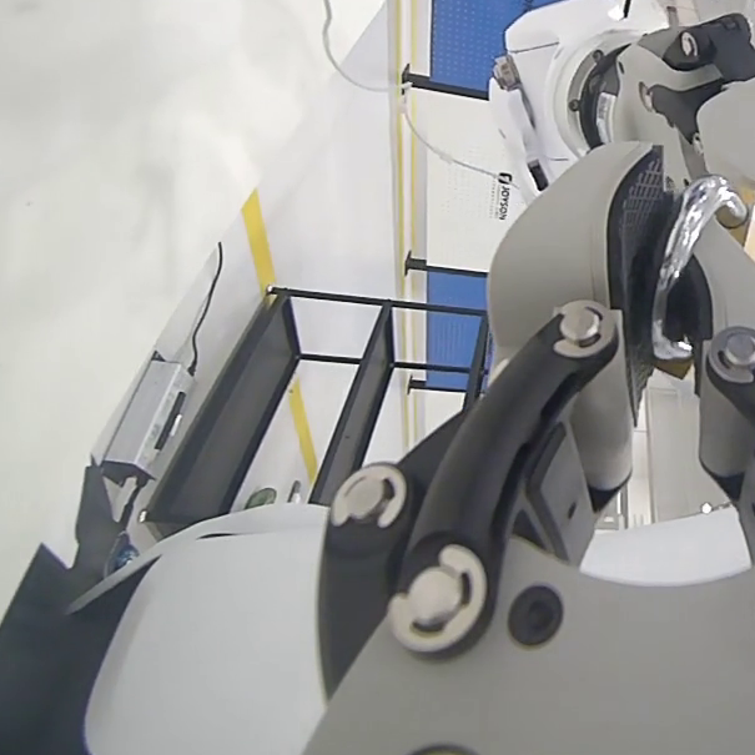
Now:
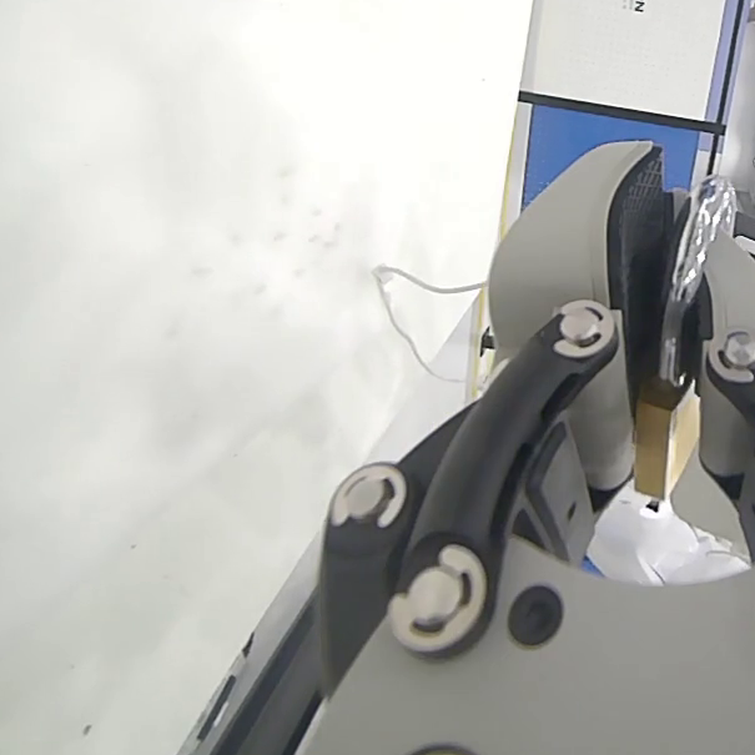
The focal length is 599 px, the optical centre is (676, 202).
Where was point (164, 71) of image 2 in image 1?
out of view
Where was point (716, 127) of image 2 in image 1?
out of view
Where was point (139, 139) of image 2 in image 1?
out of view
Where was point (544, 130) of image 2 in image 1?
out of view
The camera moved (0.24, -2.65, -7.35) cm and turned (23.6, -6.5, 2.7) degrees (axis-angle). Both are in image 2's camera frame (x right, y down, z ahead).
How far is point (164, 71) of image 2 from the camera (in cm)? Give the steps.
In image 1: out of view, so can't triangulate
Depth: about 18.8 cm
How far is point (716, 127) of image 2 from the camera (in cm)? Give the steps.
In image 1: out of view, so can't triangulate
Depth: about 315.3 cm
